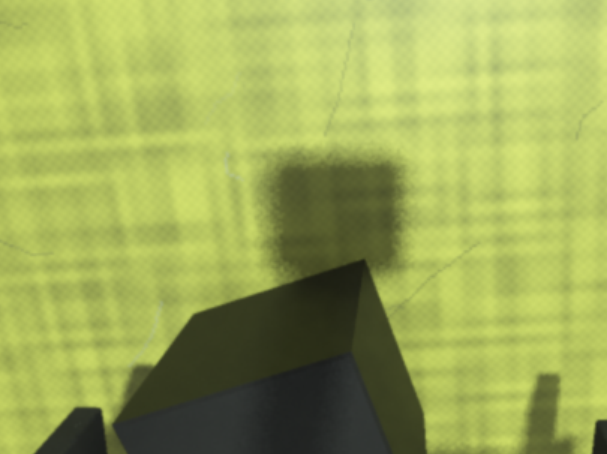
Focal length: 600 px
### fingertips—the cube at [287, 429] distance (millimetres)? Format: JSON
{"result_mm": 21}

